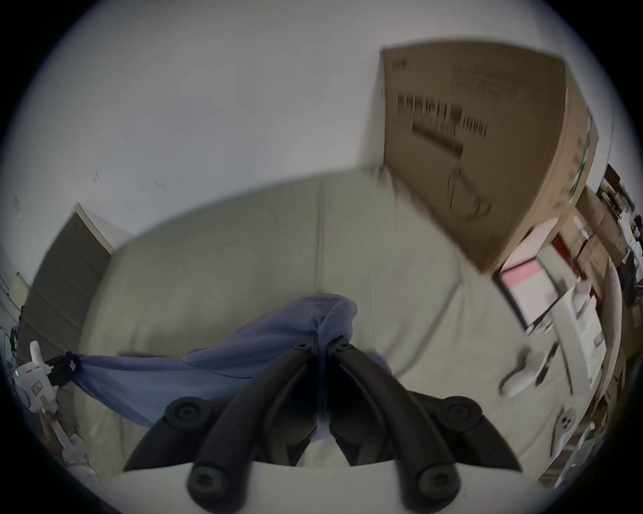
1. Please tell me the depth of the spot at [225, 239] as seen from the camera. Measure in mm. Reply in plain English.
The depth is 485 mm.
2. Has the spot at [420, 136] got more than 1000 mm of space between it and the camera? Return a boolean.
False
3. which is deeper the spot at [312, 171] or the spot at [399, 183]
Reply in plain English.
The spot at [312, 171] is farther.
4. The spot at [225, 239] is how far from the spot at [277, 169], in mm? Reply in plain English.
It comes to 337 mm.
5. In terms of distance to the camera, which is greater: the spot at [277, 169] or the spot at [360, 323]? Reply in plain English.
Looks like the spot at [277, 169].
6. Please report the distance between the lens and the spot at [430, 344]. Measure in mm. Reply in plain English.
About 255 mm from the camera.
